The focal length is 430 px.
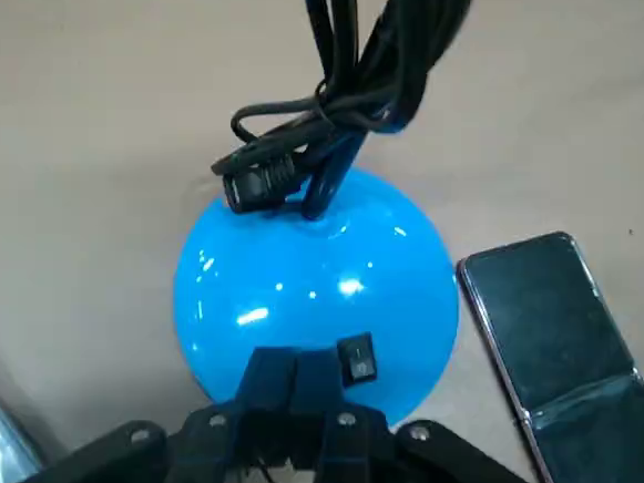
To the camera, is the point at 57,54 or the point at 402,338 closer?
the point at 402,338

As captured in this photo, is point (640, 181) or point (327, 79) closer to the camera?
point (327, 79)

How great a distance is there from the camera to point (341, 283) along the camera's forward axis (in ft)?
0.707

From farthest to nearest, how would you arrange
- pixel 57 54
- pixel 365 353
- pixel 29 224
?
pixel 57 54, pixel 29 224, pixel 365 353

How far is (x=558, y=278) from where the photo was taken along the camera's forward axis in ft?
0.770

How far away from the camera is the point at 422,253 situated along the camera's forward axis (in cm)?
22.3

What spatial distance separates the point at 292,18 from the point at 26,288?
21.6 centimetres

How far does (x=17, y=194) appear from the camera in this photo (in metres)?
0.206

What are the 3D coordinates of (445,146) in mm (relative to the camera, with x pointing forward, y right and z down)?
(259, 75, -58)

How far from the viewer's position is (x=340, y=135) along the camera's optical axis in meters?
0.132

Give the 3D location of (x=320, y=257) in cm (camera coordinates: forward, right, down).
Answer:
(21.4, -0.1, 0.8)

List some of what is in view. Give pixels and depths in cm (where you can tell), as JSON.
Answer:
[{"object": "black phone", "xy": [551, 357], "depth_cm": 21.8}, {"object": "black switch", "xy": [358, 359], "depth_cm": 17.4}, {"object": "bundled black cable", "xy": [353, 101]}, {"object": "desk lamp", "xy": [320, 288], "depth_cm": 21.3}]

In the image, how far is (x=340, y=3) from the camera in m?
0.097

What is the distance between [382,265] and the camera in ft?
0.719

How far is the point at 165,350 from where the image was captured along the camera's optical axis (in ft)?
0.637

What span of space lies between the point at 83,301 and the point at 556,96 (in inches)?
12.24

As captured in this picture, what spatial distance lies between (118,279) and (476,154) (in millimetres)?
212

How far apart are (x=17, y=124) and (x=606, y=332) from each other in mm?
328
